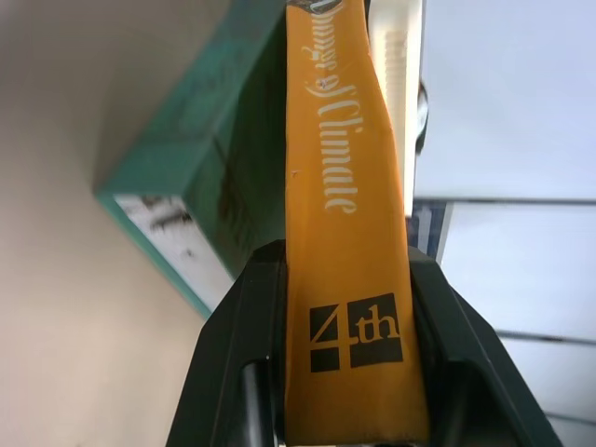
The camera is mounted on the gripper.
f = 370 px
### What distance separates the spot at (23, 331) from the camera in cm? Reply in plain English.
Roughly 9.2 cm.

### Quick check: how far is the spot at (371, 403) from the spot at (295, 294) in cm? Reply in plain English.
Approximately 2.4 cm.

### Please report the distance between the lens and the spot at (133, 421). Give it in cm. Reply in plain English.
Roughly 13.2 cm.

